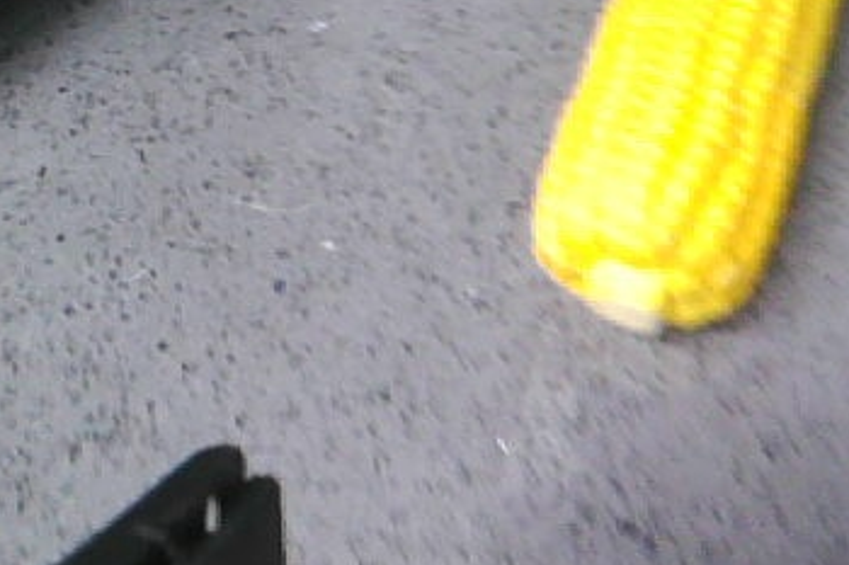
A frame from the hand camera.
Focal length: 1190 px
### left or right for the yellow corn at [670, 170]
right

### How much farther forward along the approach axis is the yellow corn at [670, 170] than the fingertips?
about 5 inches

